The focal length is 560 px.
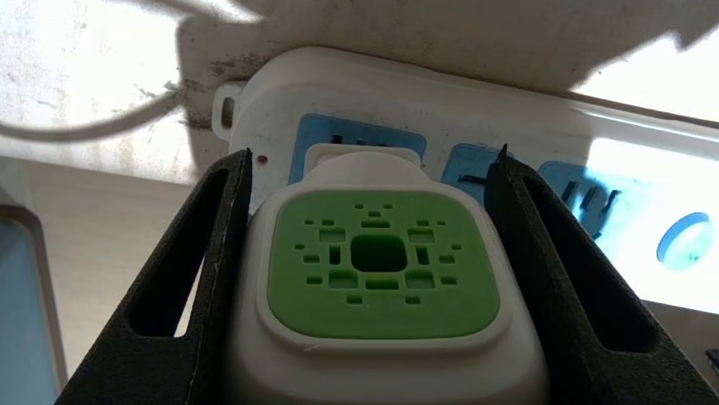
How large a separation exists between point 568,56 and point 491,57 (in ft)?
0.07

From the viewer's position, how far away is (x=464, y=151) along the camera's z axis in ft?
0.48

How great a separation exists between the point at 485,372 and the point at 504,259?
0.02 metres

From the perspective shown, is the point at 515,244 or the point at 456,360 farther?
the point at 515,244

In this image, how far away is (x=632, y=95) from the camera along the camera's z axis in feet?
0.55

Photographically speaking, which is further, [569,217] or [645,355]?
[569,217]

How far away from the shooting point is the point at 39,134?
0.582 feet

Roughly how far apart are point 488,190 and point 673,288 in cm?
9.2

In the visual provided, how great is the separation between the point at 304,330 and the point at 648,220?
12.1 centimetres

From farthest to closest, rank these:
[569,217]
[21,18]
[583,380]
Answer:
1. [21,18]
2. [569,217]
3. [583,380]

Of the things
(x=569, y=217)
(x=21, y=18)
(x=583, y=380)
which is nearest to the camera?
(x=583, y=380)

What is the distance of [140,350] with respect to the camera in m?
0.07

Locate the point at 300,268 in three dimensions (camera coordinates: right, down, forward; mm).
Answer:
(-9, 10, 83)

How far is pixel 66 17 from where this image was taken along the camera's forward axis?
0.15 metres

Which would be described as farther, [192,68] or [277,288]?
[192,68]

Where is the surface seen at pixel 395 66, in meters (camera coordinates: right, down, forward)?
(0.010, -0.038, 0.155)

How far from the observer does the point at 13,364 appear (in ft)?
3.65

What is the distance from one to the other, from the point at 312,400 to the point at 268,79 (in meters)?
0.09

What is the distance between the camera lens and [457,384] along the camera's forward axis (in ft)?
0.24

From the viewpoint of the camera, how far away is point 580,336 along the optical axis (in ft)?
0.25

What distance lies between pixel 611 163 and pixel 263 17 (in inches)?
3.99

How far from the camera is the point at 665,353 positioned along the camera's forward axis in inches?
2.95

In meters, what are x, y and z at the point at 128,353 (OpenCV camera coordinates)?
(-0.030, 0.020, 0.071)
